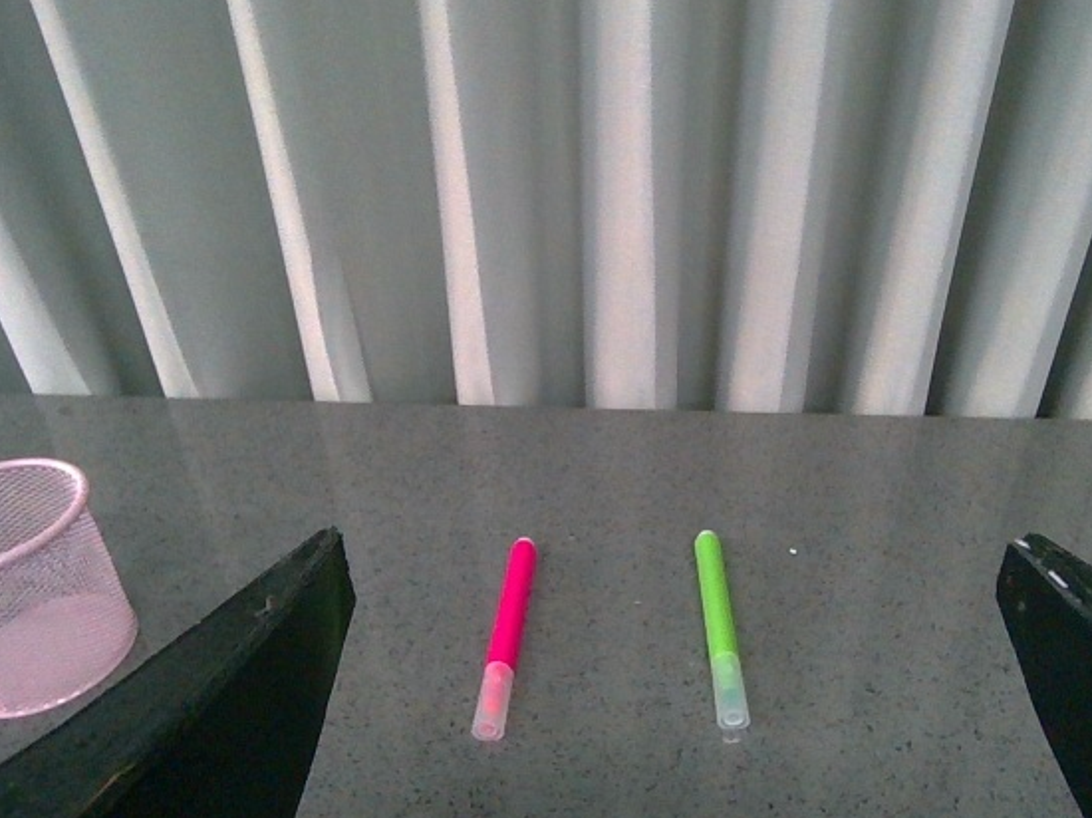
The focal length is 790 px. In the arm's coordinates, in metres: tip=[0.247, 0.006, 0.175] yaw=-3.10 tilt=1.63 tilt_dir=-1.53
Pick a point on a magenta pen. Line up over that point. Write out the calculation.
Magenta pen: pixel (507, 634)
Going straight down, the gripper lands: below the picture
Gap right in the picture ≈ -0.063 m
Gap up in the picture ≈ 0.239 m
Picture right, in the arm's axes = (cos(yaw), sin(yaw)) = (cos(-3.10), sin(-3.10)) = (-0.999, -0.042)
Picture up, in the arm's axes = (-sin(yaw), cos(yaw)) = (0.042, -0.999)
Move = gap right * picture right + gap up * picture up = -0.063 * (-0.999, -0.042) + 0.239 * (0.042, -0.999) = (0.073, -0.236) m
New position = tip + move = (0.247, 0.006) + (0.073, -0.236) = (0.320, -0.230) m
Length of the move = sqrt(0.073^2 + (-0.236)^2) = 0.247 m
Lined up to begin with (within 0.02 m)? 0.247 >= 0.02, so no
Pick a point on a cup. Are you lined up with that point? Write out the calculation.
Cup: pixel (34, 584)
Going straight down, the gripper lands: below the picture
Gap right in the picture ≈ -0.276 m
Gap up in the picture ≈ 0.203 m
Picture right, in the arm's axes = (cos(yaw), sin(yaw)) = (cos(-3.10), sin(-3.10)) = (-0.999, -0.042)
Picture up, in the arm's axes = (-sin(yaw), cos(yaw)) = (0.042, -0.999)
Move = gap right * picture right + gap up * picture up = -0.276 * (-0.999, -0.042) + 0.203 * (0.042, -0.999) = (0.284, -0.191) m
New position = tip + move = (0.247, 0.006) + (0.284, -0.191) = (0.531, -0.185) m
Length of the move = sqrt(0.284^2 + (-0.191)^2) = 0.342 m
Lined up (within 0.02 m)? 0.342 >= 0.02, so no
